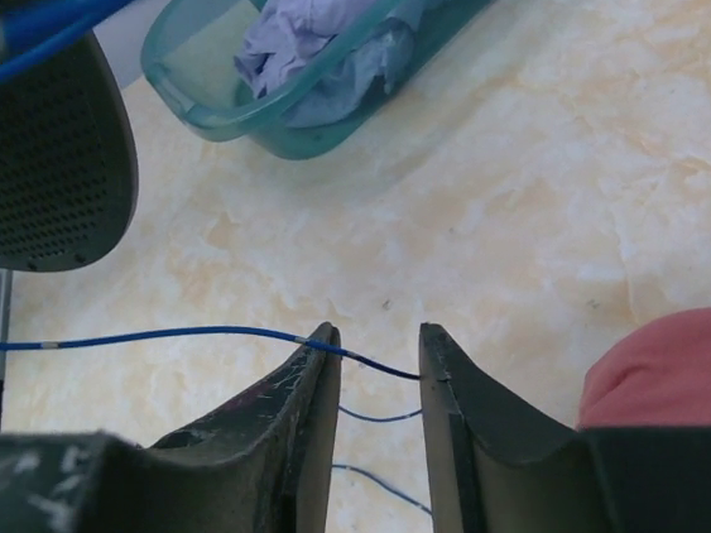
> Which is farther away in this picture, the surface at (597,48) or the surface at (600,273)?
The surface at (597,48).
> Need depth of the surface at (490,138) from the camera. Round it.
Approx. 36 cm.
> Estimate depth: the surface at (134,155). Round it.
Approx. 15 cm.
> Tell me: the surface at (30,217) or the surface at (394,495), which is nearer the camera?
The surface at (30,217).
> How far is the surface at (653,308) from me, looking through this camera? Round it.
Approx. 26 cm.
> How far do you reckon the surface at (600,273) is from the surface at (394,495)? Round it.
Approx. 16 cm.
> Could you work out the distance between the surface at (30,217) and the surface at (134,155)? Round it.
Approx. 4 cm.
